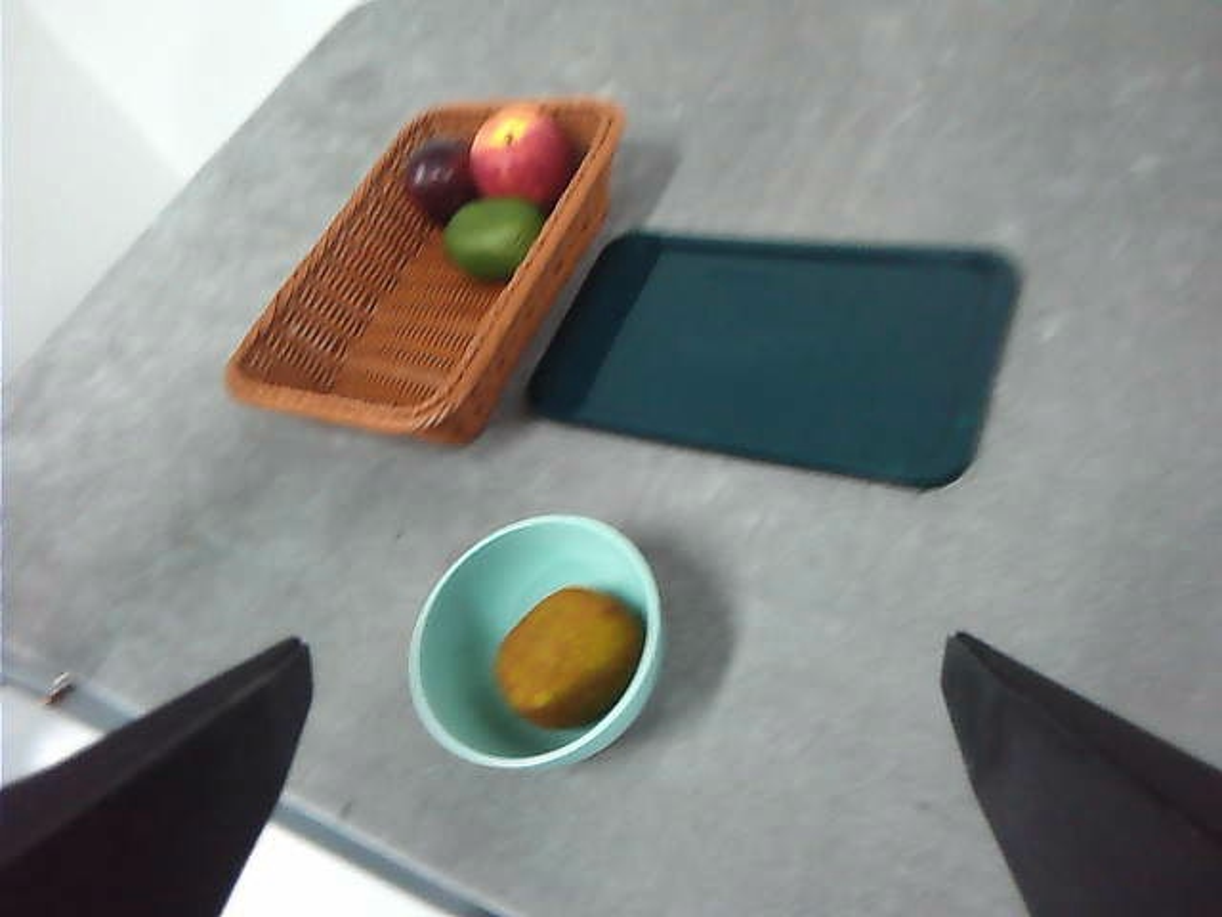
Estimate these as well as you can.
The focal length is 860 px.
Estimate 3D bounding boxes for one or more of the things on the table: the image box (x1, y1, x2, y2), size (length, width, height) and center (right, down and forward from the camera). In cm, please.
mint green bowl: [409, 516, 664, 770]; [11.7, 11.4, 5.8]; [-2.9, 9.4, 41.3] cm

